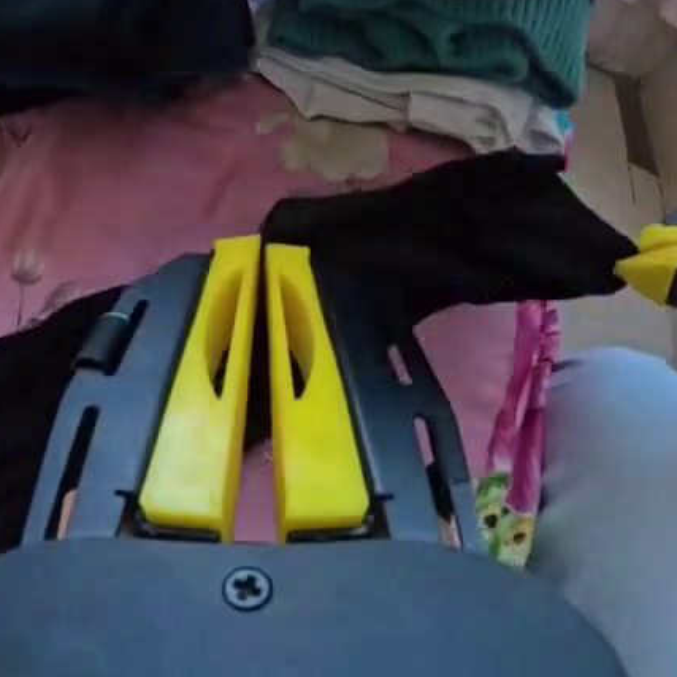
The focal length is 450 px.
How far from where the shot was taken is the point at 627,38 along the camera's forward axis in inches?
46.91

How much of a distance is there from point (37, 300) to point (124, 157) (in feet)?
0.456

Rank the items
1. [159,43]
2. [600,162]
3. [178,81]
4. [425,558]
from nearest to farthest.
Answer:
[425,558] < [159,43] < [178,81] < [600,162]

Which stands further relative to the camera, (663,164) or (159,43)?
(663,164)

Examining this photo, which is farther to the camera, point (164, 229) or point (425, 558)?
point (164, 229)

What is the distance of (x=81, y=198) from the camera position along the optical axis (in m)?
0.305

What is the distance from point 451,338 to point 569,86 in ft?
0.747

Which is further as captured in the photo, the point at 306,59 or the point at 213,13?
the point at 306,59

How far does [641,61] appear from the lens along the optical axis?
1.265 meters

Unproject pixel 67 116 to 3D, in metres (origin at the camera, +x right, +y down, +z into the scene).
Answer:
(-0.244, -0.194, 0.318)

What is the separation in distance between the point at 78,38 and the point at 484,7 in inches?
11.60

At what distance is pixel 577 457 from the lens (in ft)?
1.140

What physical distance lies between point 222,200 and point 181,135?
7.6cm

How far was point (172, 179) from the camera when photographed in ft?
1.053

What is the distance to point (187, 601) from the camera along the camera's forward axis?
51 mm

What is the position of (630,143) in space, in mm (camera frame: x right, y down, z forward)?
(1076, -621, 1329)

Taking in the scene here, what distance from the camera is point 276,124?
1.146ft

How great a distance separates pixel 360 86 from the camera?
34.4 centimetres

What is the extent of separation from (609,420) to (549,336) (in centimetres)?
9.7

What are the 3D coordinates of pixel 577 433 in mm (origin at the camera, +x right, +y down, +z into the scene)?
(203, 87, 357)

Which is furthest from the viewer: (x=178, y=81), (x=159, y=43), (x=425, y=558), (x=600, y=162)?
(x=600, y=162)

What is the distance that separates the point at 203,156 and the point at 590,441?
399 mm

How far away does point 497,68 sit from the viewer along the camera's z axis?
11.90 inches
